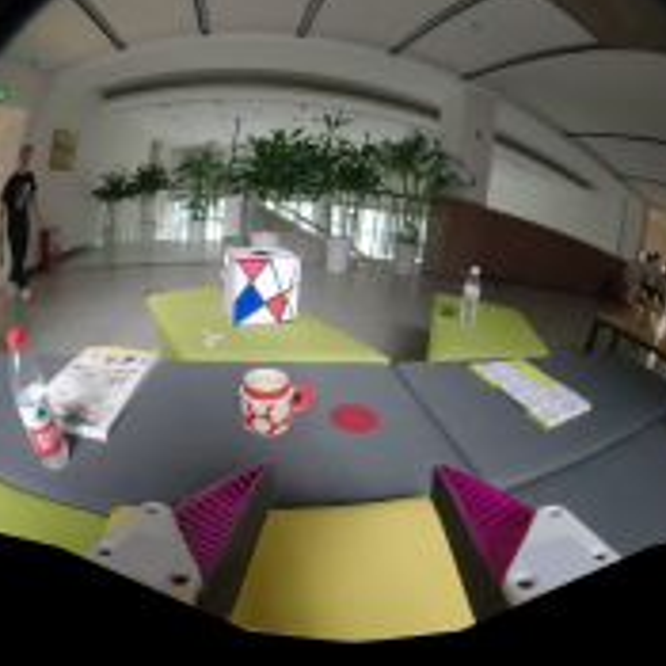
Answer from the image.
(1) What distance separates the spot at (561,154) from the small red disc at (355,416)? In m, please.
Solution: Around 7.70 meters, point to point.
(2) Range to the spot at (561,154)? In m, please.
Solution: It's roughly 5.07 meters from the lens.
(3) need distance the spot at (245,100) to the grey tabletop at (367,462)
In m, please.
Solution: 7.01 meters or so.
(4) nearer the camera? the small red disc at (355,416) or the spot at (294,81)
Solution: The small red disc at (355,416), by the look of it.
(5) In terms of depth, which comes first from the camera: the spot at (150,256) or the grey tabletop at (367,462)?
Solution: I'd say the grey tabletop at (367,462).
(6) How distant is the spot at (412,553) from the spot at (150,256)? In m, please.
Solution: Just about 5.04 meters.
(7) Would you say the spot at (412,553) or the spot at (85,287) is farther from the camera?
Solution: It would be the spot at (85,287).
